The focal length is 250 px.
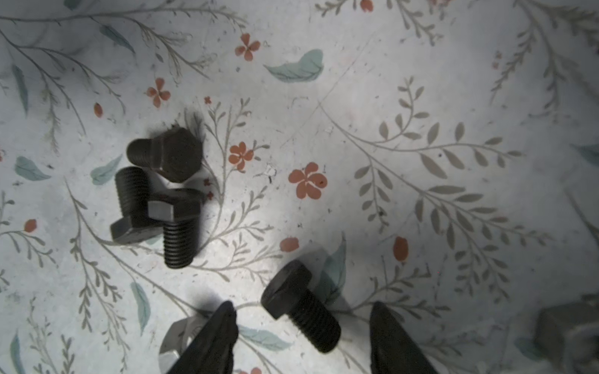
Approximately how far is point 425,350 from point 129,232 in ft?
0.45

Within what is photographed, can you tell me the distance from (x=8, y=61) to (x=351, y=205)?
23.4cm

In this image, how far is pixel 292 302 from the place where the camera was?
102 mm

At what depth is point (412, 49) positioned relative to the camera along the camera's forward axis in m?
0.10

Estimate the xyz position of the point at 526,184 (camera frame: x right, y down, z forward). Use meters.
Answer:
(0.087, -0.001, 0.096)

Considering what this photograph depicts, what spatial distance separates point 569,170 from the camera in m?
0.09

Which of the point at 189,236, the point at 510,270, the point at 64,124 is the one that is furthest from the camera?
the point at 64,124

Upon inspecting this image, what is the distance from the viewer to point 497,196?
98mm

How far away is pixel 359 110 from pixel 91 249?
0.547 ft

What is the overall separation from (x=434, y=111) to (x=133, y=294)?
17.5 centimetres

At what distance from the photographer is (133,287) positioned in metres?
0.14

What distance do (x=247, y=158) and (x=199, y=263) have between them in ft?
0.19

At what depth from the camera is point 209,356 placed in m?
0.07

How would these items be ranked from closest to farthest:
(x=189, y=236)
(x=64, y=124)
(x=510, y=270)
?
(x=510, y=270), (x=189, y=236), (x=64, y=124)

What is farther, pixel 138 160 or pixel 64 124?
pixel 64 124

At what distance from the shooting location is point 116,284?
148mm

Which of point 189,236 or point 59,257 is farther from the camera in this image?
point 59,257

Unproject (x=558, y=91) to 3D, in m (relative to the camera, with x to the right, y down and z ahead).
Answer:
(0.097, -0.034, 0.091)

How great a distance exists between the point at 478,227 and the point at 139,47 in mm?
185

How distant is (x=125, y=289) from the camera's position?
146mm

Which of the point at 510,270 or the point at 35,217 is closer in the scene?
the point at 510,270

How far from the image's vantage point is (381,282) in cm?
11.1

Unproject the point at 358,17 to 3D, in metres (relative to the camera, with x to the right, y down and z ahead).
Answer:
(0.026, -0.070, 0.107)
